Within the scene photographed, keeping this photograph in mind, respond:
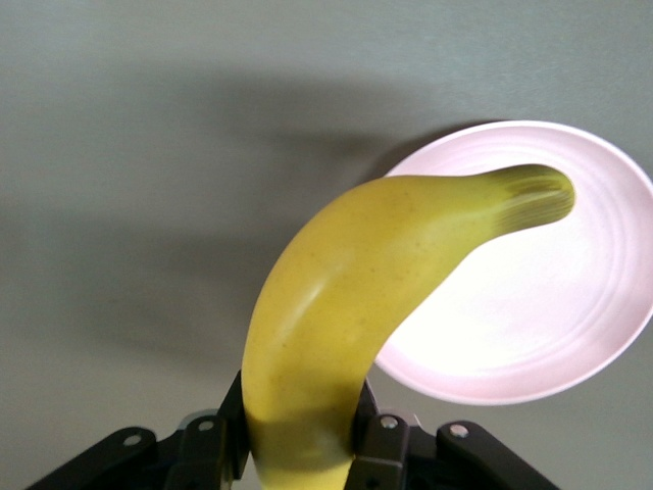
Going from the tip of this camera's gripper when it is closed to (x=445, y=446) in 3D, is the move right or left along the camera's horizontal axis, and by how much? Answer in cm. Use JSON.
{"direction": "right", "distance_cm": 4.2}

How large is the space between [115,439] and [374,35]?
22.9 cm

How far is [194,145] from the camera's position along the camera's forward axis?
0.869 feet

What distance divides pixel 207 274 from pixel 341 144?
141 millimetres

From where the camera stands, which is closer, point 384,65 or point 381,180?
point 381,180

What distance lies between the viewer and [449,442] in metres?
0.104

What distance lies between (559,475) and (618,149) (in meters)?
0.271

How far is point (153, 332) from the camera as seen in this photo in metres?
0.328

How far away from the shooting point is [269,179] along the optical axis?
0.267 meters

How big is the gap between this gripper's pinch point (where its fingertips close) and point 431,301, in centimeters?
14.1

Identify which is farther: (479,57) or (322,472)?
(479,57)

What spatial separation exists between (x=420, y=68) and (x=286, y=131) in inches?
3.54

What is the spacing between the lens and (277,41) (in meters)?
0.235

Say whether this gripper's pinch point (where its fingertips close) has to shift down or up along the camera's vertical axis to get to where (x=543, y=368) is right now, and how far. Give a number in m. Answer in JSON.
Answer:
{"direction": "down", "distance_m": 0.026}

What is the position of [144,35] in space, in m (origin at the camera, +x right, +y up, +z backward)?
(-0.115, 0.131, -0.243)

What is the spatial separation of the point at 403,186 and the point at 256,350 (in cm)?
6.3

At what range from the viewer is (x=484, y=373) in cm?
28.9

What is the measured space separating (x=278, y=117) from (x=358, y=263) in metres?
0.178

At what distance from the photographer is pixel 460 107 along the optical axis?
236 mm

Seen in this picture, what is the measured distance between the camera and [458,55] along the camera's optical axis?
8.88 inches

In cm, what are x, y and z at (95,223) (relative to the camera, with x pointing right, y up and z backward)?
(-17.7, 1.8, -29.6)

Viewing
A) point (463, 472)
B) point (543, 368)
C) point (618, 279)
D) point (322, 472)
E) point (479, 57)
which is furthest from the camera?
point (543, 368)

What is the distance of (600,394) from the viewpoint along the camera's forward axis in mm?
298

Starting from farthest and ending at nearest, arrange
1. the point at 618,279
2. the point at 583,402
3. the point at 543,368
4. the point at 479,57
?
the point at 583,402 > the point at 543,368 > the point at 618,279 > the point at 479,57

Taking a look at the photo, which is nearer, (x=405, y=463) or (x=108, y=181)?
(x=405, y=463)

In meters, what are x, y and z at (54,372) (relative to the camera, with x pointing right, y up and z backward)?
(-0.253, -0.115, -0.360)

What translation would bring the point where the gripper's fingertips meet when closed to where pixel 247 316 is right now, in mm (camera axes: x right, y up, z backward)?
(-53, 4, -147)
